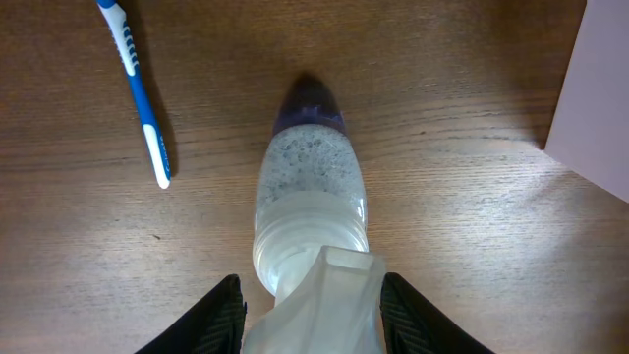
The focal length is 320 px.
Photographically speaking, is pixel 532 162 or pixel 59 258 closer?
pixel 532 162

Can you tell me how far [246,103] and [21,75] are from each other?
0.473 ft

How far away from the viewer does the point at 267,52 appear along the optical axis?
19.8 centimetres

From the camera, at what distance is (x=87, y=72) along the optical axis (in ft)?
0.663

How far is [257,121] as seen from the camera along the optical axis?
0.218 m

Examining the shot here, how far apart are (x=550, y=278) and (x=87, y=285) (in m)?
0.417

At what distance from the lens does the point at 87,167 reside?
0.232 metres

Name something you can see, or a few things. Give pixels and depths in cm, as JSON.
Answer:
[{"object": "blue-and-white toothbrush", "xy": [139, 89], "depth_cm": 19.7}]

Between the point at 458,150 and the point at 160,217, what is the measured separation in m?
0.232

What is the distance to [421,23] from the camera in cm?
19.1

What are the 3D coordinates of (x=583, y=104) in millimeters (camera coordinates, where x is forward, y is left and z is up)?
(190, -161, 44)

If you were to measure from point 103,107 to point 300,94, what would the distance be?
13.3cm

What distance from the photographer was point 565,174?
236 millimetres

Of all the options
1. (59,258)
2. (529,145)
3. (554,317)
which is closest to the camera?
(529,145)

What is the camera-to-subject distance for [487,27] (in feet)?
0.629

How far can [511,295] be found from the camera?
11.51 inches

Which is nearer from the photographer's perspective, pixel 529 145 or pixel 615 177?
pixel 615 177

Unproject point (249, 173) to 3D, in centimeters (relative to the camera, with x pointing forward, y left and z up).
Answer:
(23.5, 4.9, 0.3)
